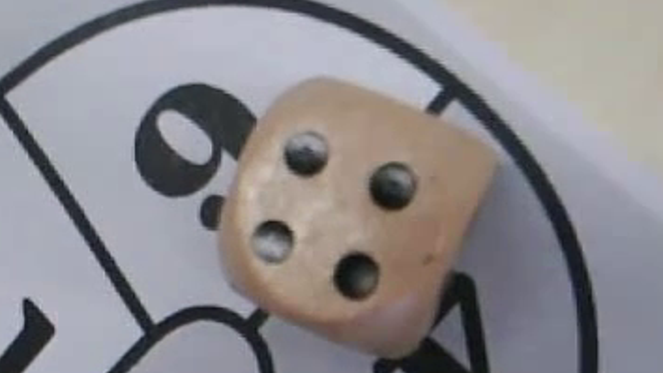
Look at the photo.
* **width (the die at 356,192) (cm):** 2.9
